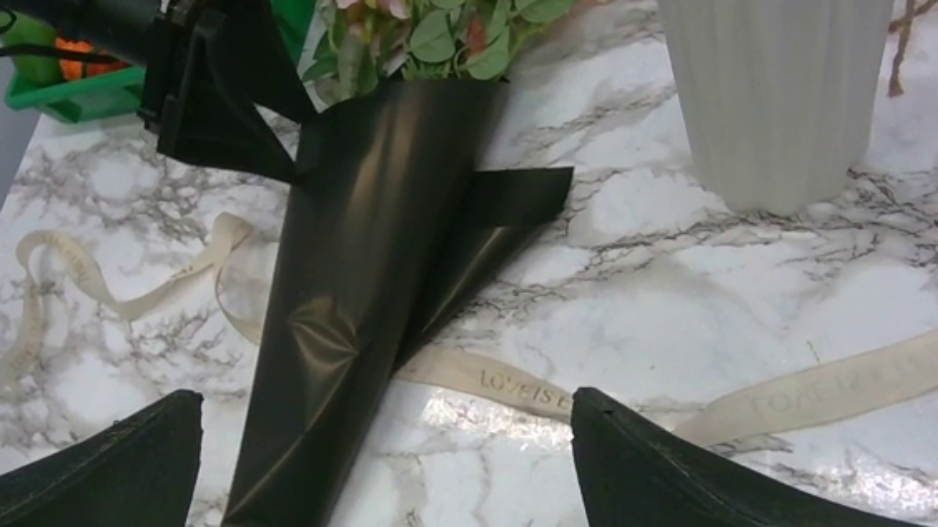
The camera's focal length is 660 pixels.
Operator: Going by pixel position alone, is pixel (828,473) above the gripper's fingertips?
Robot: nope
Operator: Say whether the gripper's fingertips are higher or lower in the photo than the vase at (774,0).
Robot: lower
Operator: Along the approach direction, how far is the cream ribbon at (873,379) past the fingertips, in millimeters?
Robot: 88 mm
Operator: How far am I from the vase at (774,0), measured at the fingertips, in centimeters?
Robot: 18.6 cm
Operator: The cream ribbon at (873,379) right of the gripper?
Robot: yep
